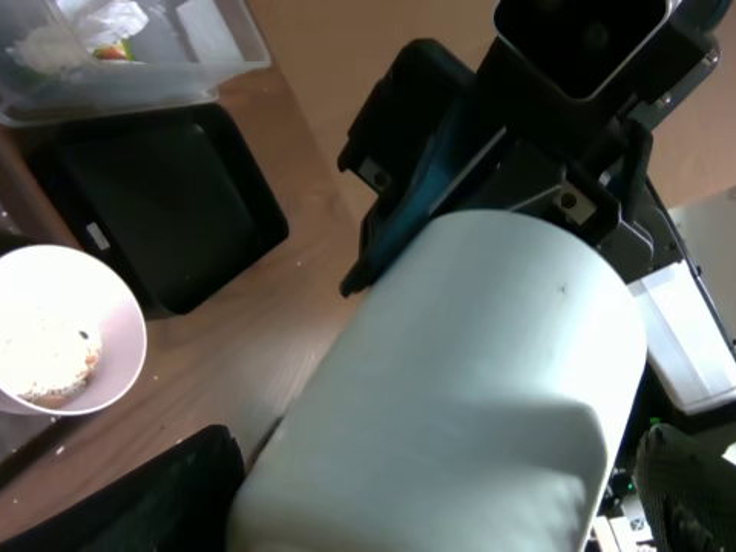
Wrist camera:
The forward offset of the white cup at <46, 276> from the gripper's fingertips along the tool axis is 24.9 cm.
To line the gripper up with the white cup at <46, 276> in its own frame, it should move 28.0 cm left and 8.5 cm down.
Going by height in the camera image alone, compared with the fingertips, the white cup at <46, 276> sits higher.
